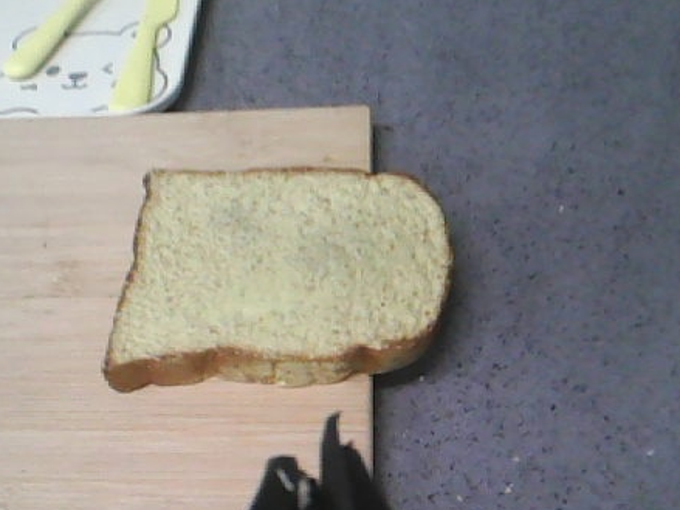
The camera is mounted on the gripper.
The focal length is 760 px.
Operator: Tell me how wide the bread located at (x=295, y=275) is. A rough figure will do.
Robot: 14 centimeters
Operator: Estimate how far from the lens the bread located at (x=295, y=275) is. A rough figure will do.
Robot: 33 centimeters
